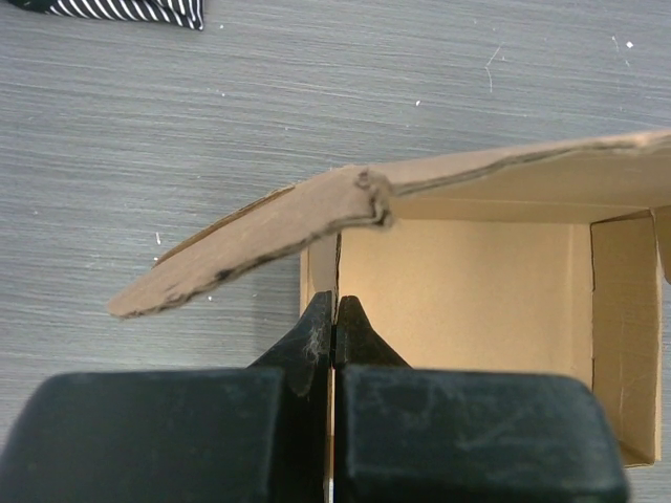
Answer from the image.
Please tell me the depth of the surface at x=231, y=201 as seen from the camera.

357 mm from the camera.

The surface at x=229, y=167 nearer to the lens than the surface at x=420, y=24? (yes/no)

yes

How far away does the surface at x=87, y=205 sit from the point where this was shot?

341 mm from the camera.

